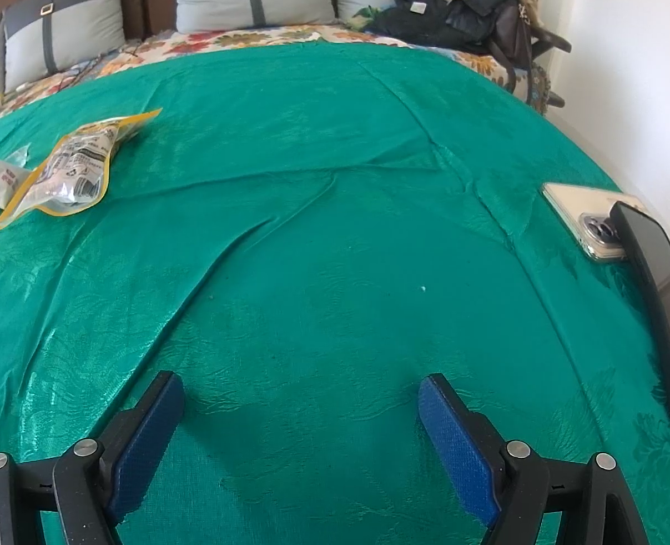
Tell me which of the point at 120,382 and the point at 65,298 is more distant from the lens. the point at 65,298
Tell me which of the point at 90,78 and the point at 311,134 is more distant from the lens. the point at 90,78
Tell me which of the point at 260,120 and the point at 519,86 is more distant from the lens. the point at 519,86
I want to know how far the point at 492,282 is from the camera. about 15.6 cm
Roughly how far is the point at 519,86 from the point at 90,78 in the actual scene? about 124.1 cm
